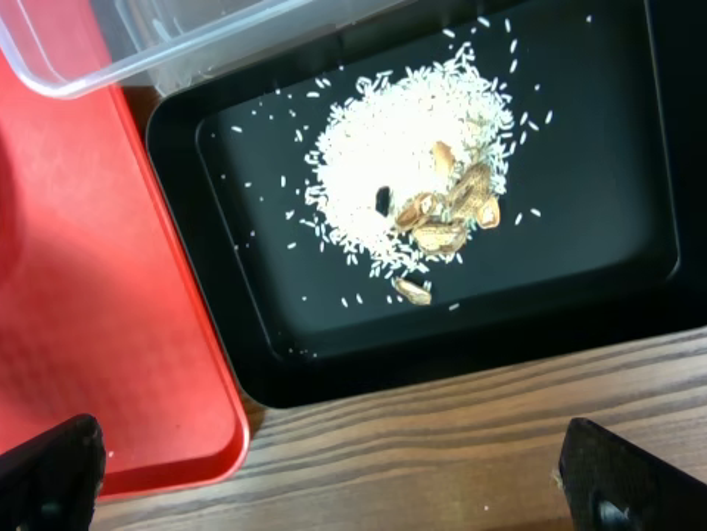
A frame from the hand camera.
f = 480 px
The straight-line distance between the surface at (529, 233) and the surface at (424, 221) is 6.0 centimetres.
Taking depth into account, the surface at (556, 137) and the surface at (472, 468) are 21.8 centimetres apart.
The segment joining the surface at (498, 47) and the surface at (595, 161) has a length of 8.0 centimetres.
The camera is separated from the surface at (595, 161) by 26.0 centimetres.
